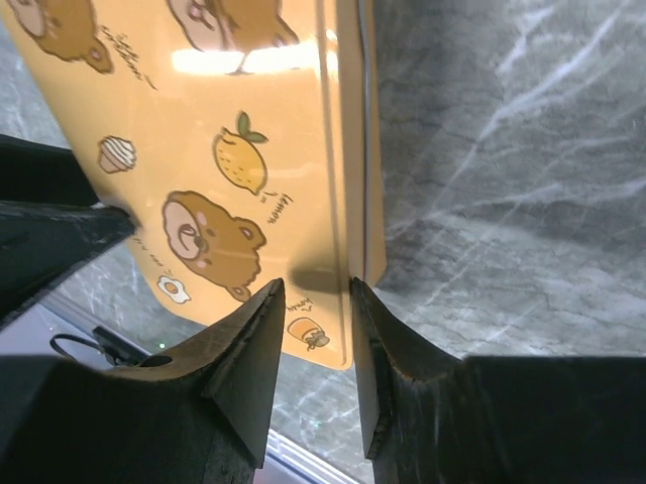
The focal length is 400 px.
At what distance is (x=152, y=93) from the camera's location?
0.396 feet

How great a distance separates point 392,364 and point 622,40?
0.111 meters

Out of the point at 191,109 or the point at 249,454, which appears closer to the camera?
the point at 249,454

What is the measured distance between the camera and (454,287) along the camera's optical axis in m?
0.189

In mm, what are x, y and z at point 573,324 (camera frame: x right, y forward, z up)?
(104, 167, -36)

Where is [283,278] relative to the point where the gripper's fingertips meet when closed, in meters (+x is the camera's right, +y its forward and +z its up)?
(-0.013, 0.003, 0.004)

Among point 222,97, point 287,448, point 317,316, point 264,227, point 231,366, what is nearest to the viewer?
point 231,366

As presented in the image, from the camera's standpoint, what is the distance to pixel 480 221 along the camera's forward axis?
162 mm

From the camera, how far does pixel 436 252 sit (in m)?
0.183

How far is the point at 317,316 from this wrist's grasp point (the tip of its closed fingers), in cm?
1.6

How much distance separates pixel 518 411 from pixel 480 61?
127 mm

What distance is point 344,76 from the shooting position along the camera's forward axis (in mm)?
107

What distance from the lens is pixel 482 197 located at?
156mm

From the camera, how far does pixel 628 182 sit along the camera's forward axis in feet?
0.419

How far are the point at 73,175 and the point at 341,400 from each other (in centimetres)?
23.9

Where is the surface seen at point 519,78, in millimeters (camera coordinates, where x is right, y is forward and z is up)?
(61, 127, 52)

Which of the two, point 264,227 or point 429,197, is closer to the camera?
point 264,227

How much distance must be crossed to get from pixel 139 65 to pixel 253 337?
0.284 ft

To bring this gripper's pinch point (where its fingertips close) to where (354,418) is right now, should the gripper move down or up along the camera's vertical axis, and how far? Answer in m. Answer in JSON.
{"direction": "down", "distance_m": 0.125}

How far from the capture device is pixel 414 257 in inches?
7.52

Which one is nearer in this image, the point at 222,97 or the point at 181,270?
the point at 222,97

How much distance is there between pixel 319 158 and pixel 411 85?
57 mm

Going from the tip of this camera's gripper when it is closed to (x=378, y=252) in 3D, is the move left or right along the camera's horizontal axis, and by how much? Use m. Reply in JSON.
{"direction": "right", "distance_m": 0.026}

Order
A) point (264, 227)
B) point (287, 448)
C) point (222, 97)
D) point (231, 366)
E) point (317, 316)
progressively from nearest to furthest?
1. point (231, 366)
2. point (222, 97)
3. point (264, 227)
4. point (317, 316)
5. point (287, 448)

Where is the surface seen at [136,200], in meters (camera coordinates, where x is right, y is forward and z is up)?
(-0.078, 0.158, 0.016)

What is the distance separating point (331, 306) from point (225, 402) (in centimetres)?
8.1

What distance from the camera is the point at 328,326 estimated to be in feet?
0.533
